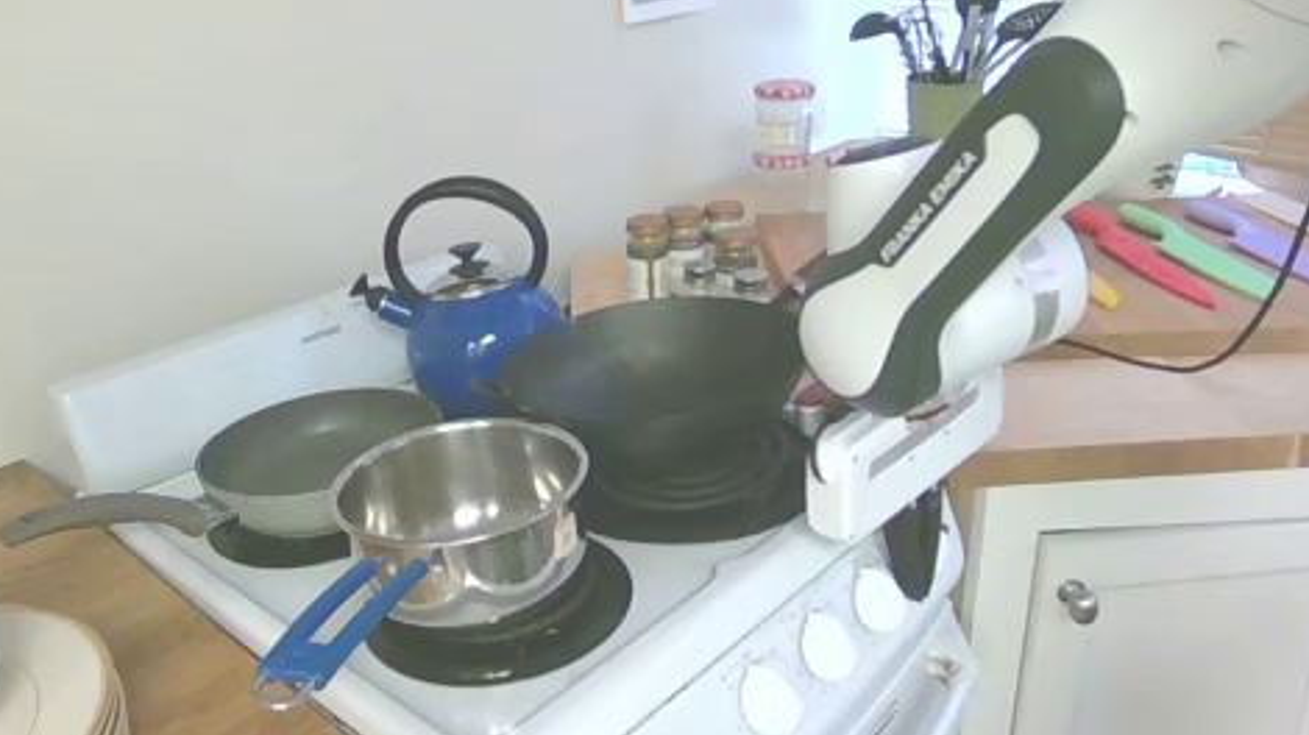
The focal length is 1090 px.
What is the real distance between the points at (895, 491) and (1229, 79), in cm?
38.0
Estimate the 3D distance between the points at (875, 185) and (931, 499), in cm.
25.7
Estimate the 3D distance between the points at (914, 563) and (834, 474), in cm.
14.0
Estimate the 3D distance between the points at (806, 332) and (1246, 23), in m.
0.270
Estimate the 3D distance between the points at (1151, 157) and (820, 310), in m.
0.190
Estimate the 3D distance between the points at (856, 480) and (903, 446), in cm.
5.7
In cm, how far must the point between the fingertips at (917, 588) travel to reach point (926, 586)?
1.5
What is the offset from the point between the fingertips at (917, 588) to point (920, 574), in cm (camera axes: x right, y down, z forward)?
-0.5, -1.5, -2.1
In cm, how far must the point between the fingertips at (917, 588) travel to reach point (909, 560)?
3.8
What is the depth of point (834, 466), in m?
0.725
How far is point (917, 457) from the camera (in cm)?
77.4
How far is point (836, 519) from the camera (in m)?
0.732
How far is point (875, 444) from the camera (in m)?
0.739
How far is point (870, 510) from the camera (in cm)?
74.8
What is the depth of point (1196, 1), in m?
0.447
